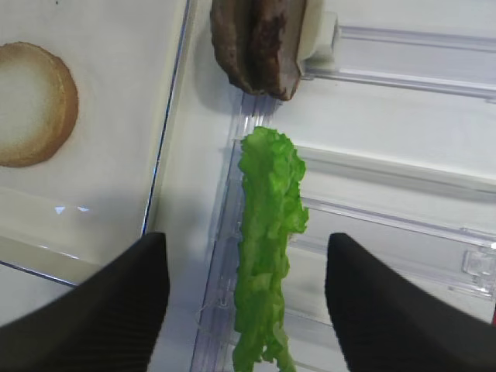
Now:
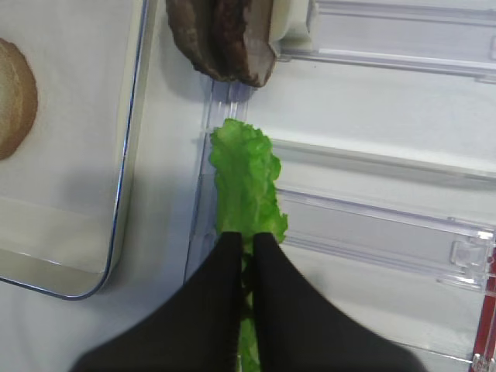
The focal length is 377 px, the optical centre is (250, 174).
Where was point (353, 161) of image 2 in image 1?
[371, 173]
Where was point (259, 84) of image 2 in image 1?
[286, 98]
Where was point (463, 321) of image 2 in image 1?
hidden
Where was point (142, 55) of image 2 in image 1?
[177, 71]
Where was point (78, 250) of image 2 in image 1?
[107, 250]
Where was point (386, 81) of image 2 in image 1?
[402, 100]
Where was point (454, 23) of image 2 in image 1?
[466, 49]
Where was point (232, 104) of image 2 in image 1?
[258, 117]
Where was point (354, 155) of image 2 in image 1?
[371, 167]
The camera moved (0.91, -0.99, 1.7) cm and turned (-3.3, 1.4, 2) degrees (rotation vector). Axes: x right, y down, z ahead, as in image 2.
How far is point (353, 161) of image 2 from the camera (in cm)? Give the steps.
In image 1: (371, 173)
Lens distortion: small
With the camera's turn undone = (371, 173) rotated by (3.3, -1.4, -2) degrees = (361, 147)
Shift in y = 147 - 161 = -14 px
Pixels from centre = 147 - 174 = -27 px
Depth = (focal length · move down - pixels from centre · move ahead) / shift = (377 · (-0.99) - (-27) · 1.7) / (-14) = (-373.23 - (-45.9)) / (-14) = -327.33 / (-14) = 23.4 cm
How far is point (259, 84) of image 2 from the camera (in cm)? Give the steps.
In image 1: (286, 98)
Lens distortion: small
With the camera's turn undone = (286, 98) rotated by (3.3, -1.4, -2) degrees = (274, 74)
Shift in x = 274 - 259 = 15 px
Pixels from centre = 274 - 250 = 24 px
Depth = (focal length · move right - pixels from centre · move ahead) / shift = (377 · 0.91 - 24 · 1.7) / 15 = (343.07 - 40.8) / 15 = 302.27 / 15 = 20.2 cm
